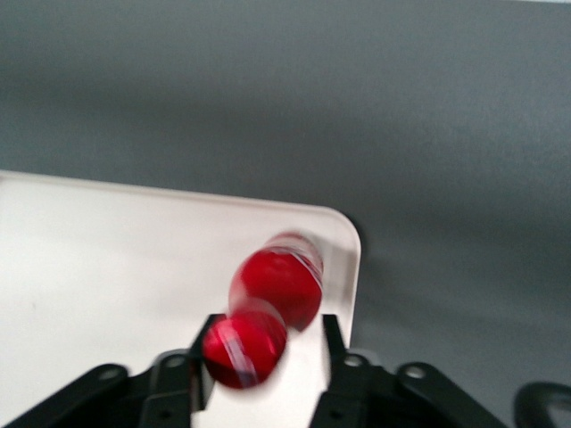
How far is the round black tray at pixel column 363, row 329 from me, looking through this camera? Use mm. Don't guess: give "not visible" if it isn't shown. not visible
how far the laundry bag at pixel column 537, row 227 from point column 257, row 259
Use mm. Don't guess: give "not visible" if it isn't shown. not visible
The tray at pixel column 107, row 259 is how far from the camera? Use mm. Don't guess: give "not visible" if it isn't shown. 328
